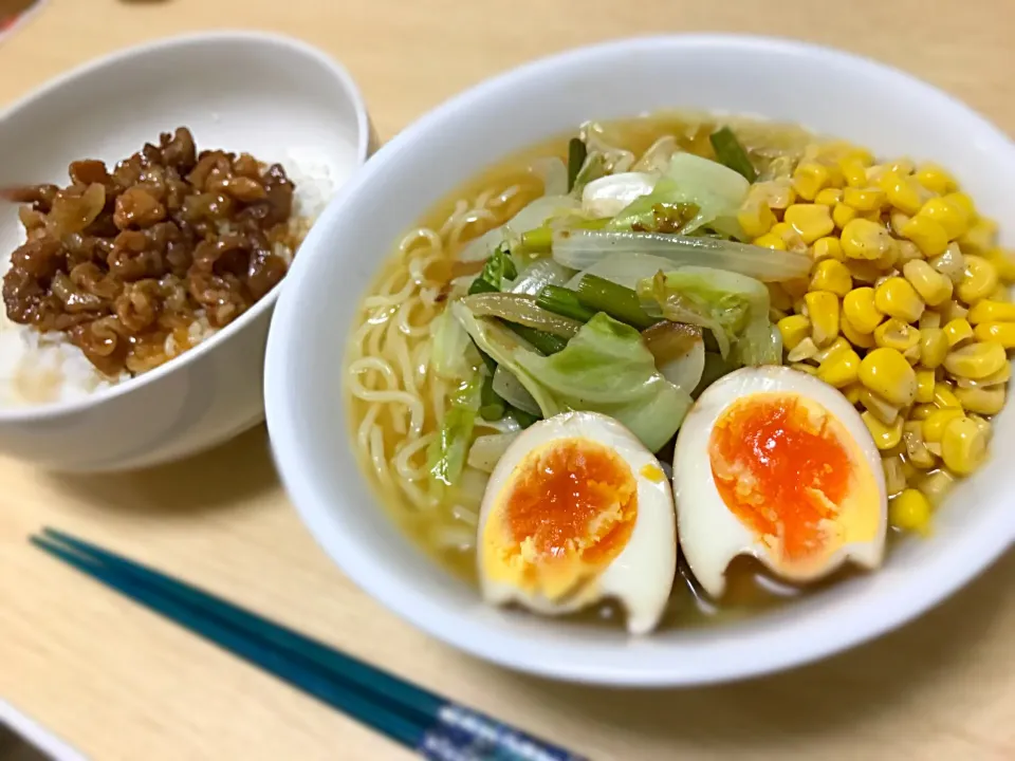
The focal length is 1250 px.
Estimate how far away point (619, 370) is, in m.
0.28
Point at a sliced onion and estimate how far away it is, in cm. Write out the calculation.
Position in the image: (680, 253)
Endpoints: (553, 242), (809, 263)
Apparent span = sqrt((809 - 553)^2 + (263 - 242)^2) = 257 px
Actual span ≈ 5.9 cm
Distance from the camera = focal length * actual span / apparent span = 1250 * 5.9 / 257 = 28.7 cm
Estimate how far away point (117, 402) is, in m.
0.29
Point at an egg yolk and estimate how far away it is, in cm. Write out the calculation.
Position in the image: (791, 476)
Endpoints: (732, 404), (844, 539)
Apparent span = sqrt((844 - 732)^2 + (539 - 404)^2) = 175 px
Actual span ≈ 3.7 cm
Distance from the camera = focal length * actual span / apparent span = 1250 * 3.7 / 175 = 26.4 cm
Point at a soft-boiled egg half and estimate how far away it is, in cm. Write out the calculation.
Position in the image: (777, 479)
Endpoints: (688, 413), (881, 557)
Apparent span = sqrt((881 - 688)^2 + (557 - 413)^2) = 241 px
Actual span ≈ 5.0 cm
Distance from the camera = focal length * actual span / apparent span = 1250 * 5.0 / 241 = 25.9 cm
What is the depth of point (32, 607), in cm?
31.7
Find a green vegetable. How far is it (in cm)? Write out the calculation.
Position in the image: (589, 374)
Endpoints: (456, 317), (686, 410)
Apparent span = sqrt((686 - 456)^2 + (410 - 317)^2) = 248 px
Actual span ≈ 5.6 cm
Distance from the camera = focal length * actual span / apparent span = 1250 * 5.6 / 248 = 28.2 cm
